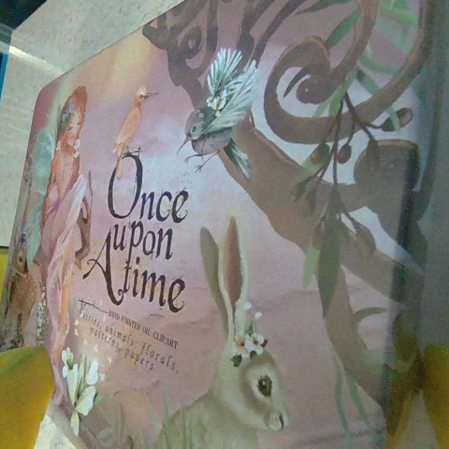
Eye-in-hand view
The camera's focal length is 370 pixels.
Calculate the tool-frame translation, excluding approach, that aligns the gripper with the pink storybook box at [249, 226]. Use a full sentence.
The alignment correction needed for the pink storybook box at [249, 226] in the tool frame is 0.4 cm right and 3.0 cm up.
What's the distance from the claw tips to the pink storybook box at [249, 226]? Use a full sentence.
The gap between the jaw tips and the pink storybook box at [249, 226] is about 3.5 cm.
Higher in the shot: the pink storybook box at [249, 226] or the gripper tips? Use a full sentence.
The pink storybook box at [249, 226] is higher in the shot.
